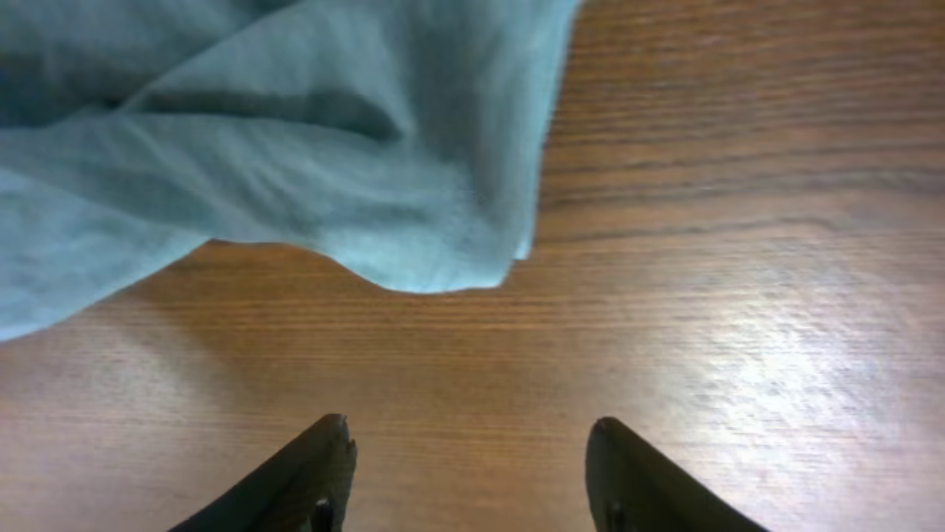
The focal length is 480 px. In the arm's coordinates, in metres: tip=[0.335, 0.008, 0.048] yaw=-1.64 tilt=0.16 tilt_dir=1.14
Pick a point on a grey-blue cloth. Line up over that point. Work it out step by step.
Grey-blue cloth: at (319, 124)
Going straight down, the gripper lands at: (496, 308)
Error right in the picture: about -0.051 m
Error up in the picture: about 0.054 m
Picture right, in the arm's axes = (cos(yaw), sin(yaw)) = (cos(-1.64), sin(-1.64)) = (-0.069, -0.998)
Picture up, in the arm's axes = (-sin(yaw), cos(yaw)) = (0.998, -0.069)
Move = error right * picture right + error up * picture up = -0.051 * (-0.069, -0.998) + 0.054 * (0.998, -0.069) = (0.057, 0.047) m
New position = tip + move = (0.335, 0.008) + (0.057, 0.047) = (0.392, 0.055) m
Length of the move = sqrt(0.057^2 + 0.047^2) = 0.074 m
Already lined up (within 0.02 m)? 0.074 >= 0.02, so no
